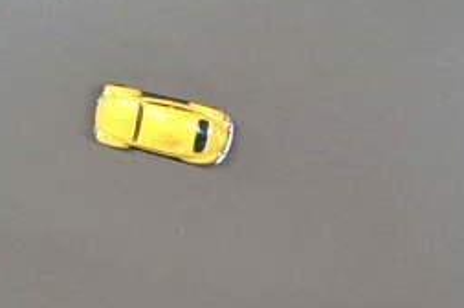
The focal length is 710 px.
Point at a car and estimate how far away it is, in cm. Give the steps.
Pixel: (182, 131)
Edge pixels: (96, 111), (232, 140)
Size in pixels = √((232 - 96)² + (140 - 111)²) = 139 px
Physical size ≈ 10.9 cm
Distance = focal length · physical size / size in pixels = 710 · 10.9 / 139 = 55.7 cm
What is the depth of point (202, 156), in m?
0.56
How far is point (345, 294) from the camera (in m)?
0.60
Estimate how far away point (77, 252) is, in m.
0.60
